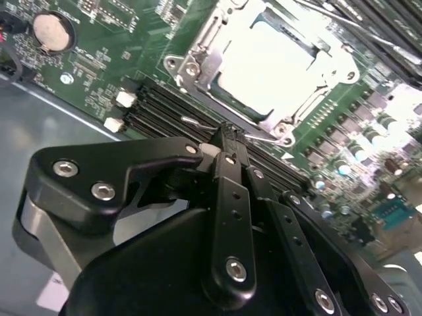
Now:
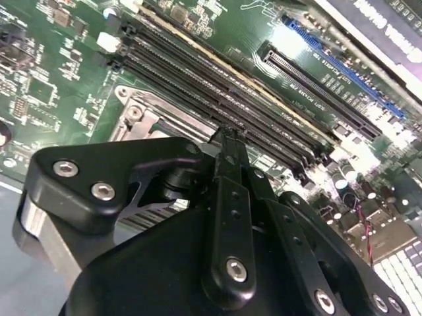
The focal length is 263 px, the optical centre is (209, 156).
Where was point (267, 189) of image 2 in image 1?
on the gripper
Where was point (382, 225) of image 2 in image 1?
out of view
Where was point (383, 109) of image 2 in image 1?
out of view
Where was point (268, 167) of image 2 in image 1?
[376, 82]
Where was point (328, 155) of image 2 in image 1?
out of view
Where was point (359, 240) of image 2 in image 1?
out of view
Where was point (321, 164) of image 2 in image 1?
out of view
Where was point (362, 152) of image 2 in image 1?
out of view
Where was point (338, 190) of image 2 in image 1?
out of view
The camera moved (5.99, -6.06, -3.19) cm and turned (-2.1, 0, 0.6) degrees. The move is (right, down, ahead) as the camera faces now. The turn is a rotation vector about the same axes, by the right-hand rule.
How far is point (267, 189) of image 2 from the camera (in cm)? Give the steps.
Same point in image 1: it moves with the camera, so can't triangulate
Estimated depth ≈ 11.6 cm
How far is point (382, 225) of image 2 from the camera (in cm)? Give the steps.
Same point in image 1: out of view, so can't triangulate
Estimated depth ≈ 19.5 cm
